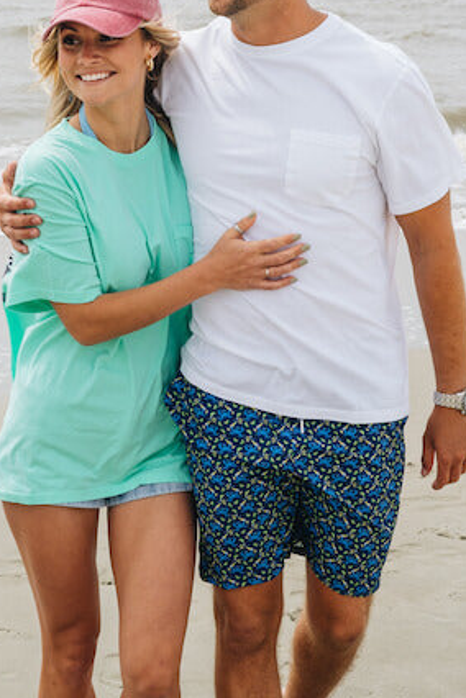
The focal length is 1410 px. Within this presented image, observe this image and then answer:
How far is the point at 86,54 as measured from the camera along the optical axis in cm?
287

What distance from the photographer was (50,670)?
3065 millimetres

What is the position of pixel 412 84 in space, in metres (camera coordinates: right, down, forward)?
(0.37, -0.54, 2.89)

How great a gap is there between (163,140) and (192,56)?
0.72 ft

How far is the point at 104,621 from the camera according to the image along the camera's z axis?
13.7 ft

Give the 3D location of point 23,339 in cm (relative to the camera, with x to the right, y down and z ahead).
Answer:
(-45, -2, 301)

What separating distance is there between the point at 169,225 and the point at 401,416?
2.07 feet

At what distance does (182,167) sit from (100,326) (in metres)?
0.44

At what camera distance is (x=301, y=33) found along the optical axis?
2947mm

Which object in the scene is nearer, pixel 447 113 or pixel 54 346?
pixel 54 346

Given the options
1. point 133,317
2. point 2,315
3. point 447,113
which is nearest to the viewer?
point 133,317

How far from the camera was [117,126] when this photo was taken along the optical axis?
2.93 meters

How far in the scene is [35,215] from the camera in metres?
2.82

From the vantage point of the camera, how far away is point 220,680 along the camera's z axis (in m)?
3.06

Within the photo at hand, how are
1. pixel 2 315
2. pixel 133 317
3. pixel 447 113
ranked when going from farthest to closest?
pixel 447 113 → pixel 2 315 → pixel 133 317

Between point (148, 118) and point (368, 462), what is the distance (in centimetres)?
87

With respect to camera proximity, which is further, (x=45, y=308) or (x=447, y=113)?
(x=447, y=113)

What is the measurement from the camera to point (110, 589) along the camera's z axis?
4.40m

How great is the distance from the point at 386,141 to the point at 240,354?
1.73ft

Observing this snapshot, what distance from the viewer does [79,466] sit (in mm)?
2904

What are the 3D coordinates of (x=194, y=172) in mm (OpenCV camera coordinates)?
(-82, -377, 2991)

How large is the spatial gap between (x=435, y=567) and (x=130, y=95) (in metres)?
2.18

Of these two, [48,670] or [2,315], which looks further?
[2,315]
